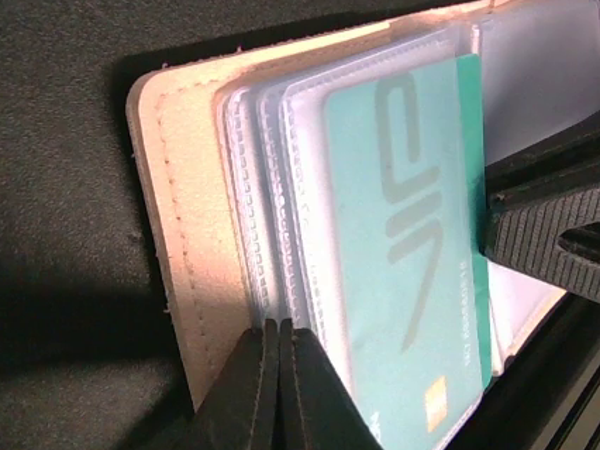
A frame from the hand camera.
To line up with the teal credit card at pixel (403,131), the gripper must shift right.
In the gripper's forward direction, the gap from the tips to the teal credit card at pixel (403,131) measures 0.031 m.
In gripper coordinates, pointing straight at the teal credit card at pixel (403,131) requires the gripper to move up.
